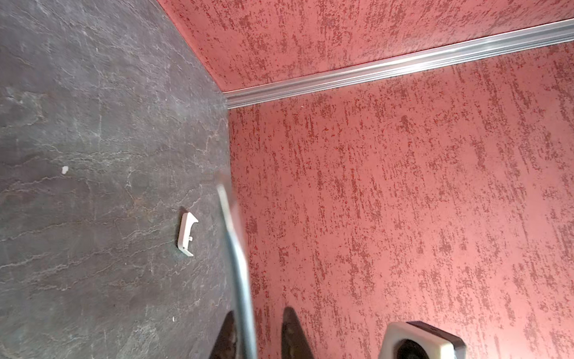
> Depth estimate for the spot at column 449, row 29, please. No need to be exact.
25 inches
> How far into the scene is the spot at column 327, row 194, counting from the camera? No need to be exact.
27 inches
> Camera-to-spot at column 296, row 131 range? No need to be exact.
29 inches
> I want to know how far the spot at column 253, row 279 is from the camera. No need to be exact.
27 inches
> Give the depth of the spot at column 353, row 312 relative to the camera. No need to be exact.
25 inches
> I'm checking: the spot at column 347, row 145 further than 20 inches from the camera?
Yes
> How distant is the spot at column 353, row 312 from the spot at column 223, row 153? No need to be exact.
18 inches
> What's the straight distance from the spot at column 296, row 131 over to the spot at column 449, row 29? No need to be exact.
16 inches
